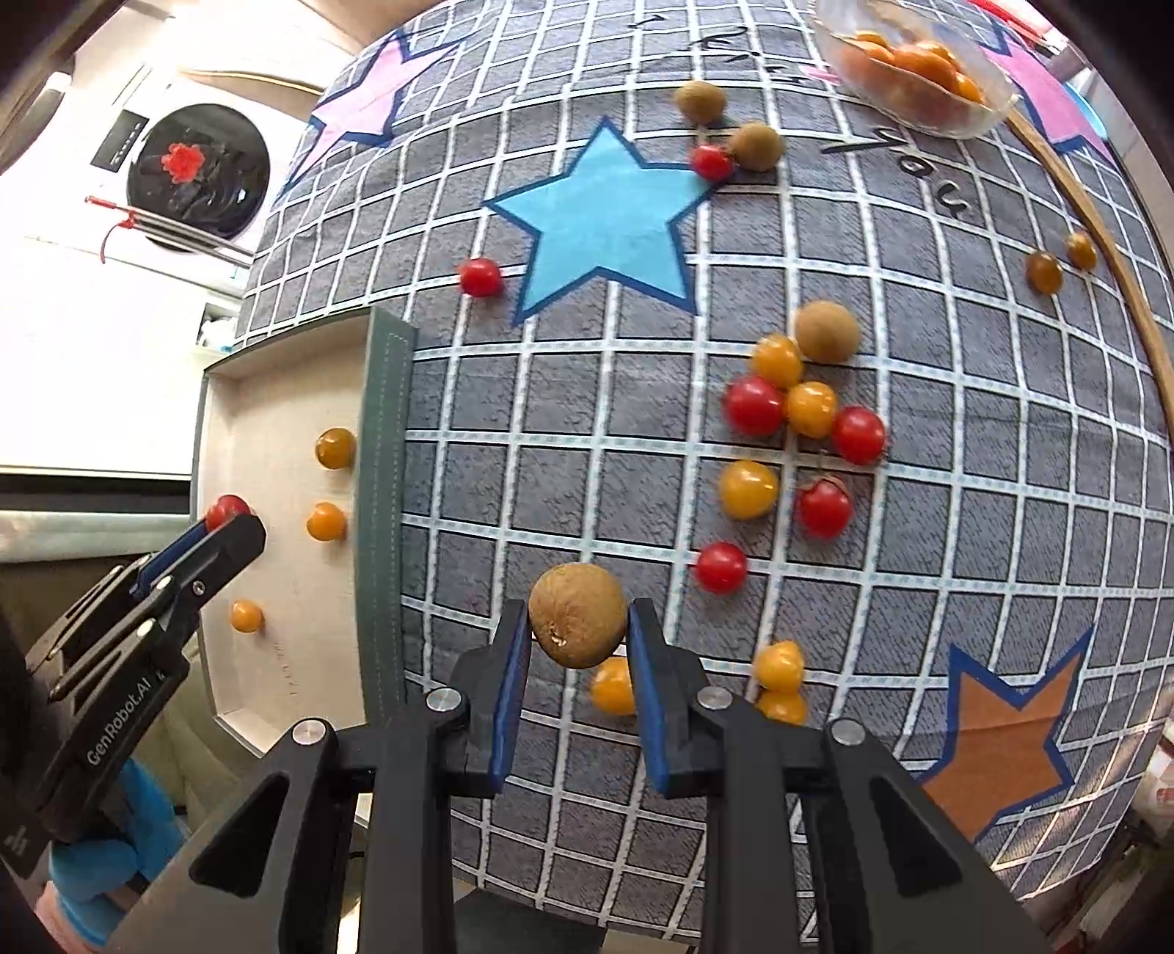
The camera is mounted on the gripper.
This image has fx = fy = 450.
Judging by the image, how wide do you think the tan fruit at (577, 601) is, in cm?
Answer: ~2.4 cm.
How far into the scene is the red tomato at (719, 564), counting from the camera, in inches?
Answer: ~6.1 in.
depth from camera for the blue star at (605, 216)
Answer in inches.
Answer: ~7.4 in.
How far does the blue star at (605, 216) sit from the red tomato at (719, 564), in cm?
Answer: ~16.8 cm.
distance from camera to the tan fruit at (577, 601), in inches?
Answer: ~4.2 in.
